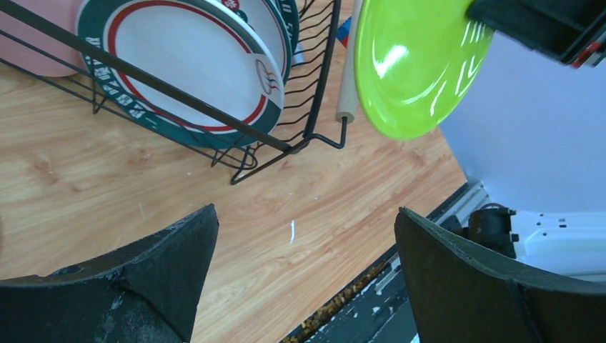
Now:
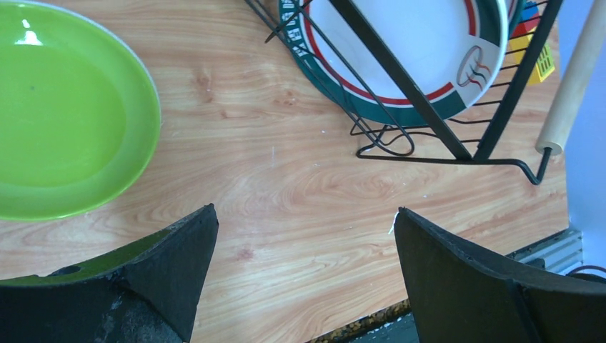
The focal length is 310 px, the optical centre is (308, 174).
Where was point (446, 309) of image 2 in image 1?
on the gripper
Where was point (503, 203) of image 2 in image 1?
[397, 179]
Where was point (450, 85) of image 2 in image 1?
[263, 96]
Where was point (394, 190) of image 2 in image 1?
[282, 202]
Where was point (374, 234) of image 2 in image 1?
[276, 247]
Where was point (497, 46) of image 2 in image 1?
[265, 54]
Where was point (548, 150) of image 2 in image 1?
[345, 119]
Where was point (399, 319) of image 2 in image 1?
[333, 318]
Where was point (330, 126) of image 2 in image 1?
[194, 166]
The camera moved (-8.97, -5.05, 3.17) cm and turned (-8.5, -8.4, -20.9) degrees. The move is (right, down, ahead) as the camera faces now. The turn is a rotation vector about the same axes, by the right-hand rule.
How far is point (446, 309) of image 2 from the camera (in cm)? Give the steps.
In image 1: it moves with the camera, so can't triangulate
Estimated depth: about 9.4 cm
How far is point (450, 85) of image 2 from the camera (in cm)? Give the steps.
In image 1: (263, 96)
Lens distortion: small
With the camera's turn undone = (263, 96) rotated by (8.5, 8.4, 20.9) degrees = (347, 43)
Disparity in x = 347 - 450 = -103 px
Pixels from centre = 347 - 308 = 39 px
Depth = (focal length * move right - pixels from centre * move ahead) / disparity = (310 * (-8.97) - 39 * 3.17) / (-103) = (-2780.7 - 123.63) / (-103) = -2904.33 / (-103) = 28.2 cm
